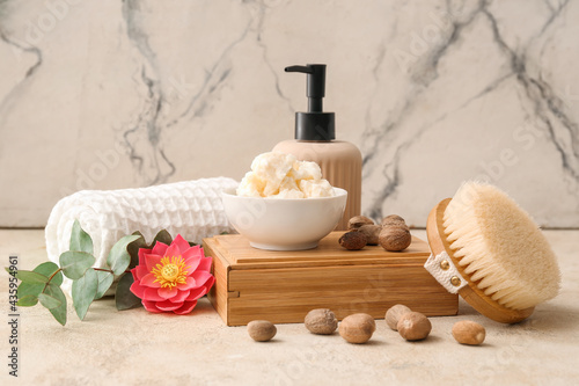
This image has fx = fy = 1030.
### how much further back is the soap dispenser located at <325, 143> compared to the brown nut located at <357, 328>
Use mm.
The soap dispenser located at <325, 143> is more remote from the camera than the brown nut located at <357, 328> by 194 mm.

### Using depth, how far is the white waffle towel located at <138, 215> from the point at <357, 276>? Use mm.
A string stretched from the white waffle towel located at <138, 215> to the point at <357, 276> would measure 219 mm.

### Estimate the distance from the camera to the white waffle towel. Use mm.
The distance between the lens and the white waffle towel is 963 mm.

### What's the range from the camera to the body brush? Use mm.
The camera depth at the body brush is 840 mm.

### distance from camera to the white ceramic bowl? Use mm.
Along the camera's viewing axis, the white ceramic bowl is 877 mm out.

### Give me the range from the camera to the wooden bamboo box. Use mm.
From the lens, the wooden bamboo box is about 878 mm away.

